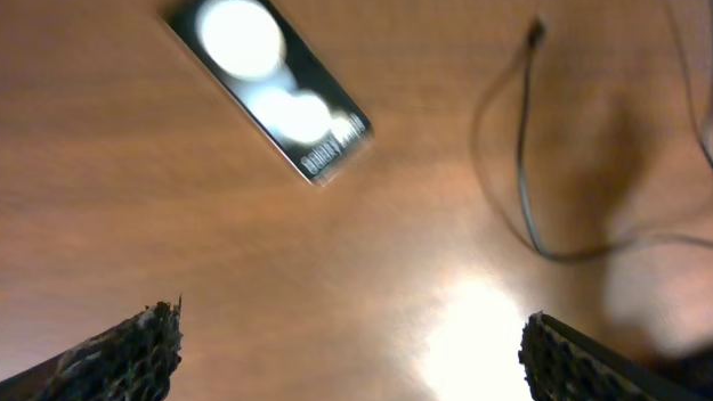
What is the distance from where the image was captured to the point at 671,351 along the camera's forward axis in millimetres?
412

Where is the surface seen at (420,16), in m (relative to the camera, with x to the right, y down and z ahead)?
(0.058, -0.167, 0.335)

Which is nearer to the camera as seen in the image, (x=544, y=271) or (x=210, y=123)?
(x=210, y=123)

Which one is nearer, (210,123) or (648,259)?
(210,123)

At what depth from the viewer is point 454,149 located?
1.113 ft

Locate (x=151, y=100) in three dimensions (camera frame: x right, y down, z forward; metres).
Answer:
(-0.151, -0.073, 0.271)

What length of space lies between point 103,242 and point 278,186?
0.129 meters

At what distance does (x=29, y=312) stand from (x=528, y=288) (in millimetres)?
403

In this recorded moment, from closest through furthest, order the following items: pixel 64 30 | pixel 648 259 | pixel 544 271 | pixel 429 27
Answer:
pixel 64 30 → pixel 429 27 → pixel 544 271 → pixel 648 259

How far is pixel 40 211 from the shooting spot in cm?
25.0

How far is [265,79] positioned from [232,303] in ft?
0.581

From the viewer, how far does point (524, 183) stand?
1.181ft

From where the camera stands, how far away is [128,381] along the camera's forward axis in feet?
0.253

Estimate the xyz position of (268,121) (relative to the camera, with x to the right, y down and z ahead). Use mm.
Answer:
(-70, -63, 294)

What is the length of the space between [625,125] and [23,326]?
0.566 meters

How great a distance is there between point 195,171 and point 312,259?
0.111m

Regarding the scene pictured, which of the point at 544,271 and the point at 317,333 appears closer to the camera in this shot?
the point at 317,333

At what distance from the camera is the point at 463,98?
344mm

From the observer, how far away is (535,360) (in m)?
0.094

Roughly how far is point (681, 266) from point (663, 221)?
0.059m

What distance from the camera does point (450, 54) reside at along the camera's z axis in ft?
1.121

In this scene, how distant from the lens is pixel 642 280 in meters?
0.403

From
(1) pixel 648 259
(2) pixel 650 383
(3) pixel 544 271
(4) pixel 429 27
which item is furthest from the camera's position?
(1) pixel 648 259
